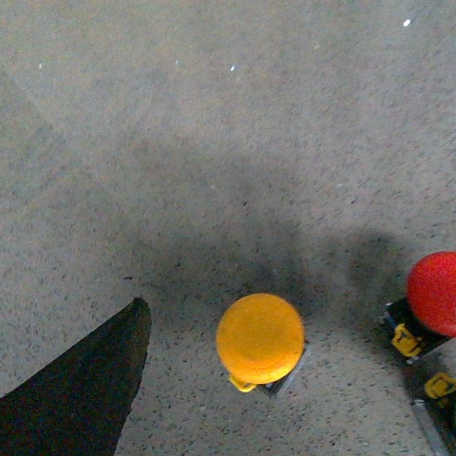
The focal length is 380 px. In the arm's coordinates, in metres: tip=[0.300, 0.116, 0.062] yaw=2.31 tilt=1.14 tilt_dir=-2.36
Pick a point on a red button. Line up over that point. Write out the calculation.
Red button: at (452, 294)
Where the gripper would land: (301, 407)
Gap right in the image: about 0.069 m
Gap up in the image: about 0.032 m
Image right, in the arm's axes = (cos(yaw), sin(yaw)) = (cos(2.31), sin(2.31)) = (-0.674, 0.739)
Image up, in the arm's axes = (-sin(yaw), cos(yaw)) = (-0.739, -0.674)
Move = gap right * image right + gap up * image up = 0.069 * (-0.674, 0.739) + 0.032 * (-0.739, -0.674) = (-0.070, 0.029) m
Target = tip + move = (0.300, 0.116) + (-0.070, 0.029) = (0.230, 0.145) m
Distance to move = sqrt((-0.070)^2 + 0.029^2) = 0.076 m
Lined up already (within 0.02 m)? 0.076 >= 0.02, so no
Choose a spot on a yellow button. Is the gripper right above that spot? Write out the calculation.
Yellow button: at (259, 338)
Where the gripper would land: (301, 407)
Gap right in the image: about -0.015 m
Gap up in the image: about 0.011 m
Image right, in the arm's axes = (cos(yaw), sin(yaw)) = (cos(2.31), sin(2.31)) = (-0.674, 0.739)
Image up, in the arm's axes = (-sin(yaw), cos(yaw)) = (-0.739, -0.674)
Move = gap right * image right + gap up * image up = -0.015 * (-0.674, 0.739) + 0.011 * (-0.739, -0.674) = (0.002, -0.018) m
Target = tip + move = (0.300, 0.116) + (0.002, -0.018) = (0.302, 0.098) m
Distance to move = sqrt(0.002^2 + (-0.018)^2) = 0.018 m
Lined up (within 0.02 m)? 0.018 < 0.02, so yes
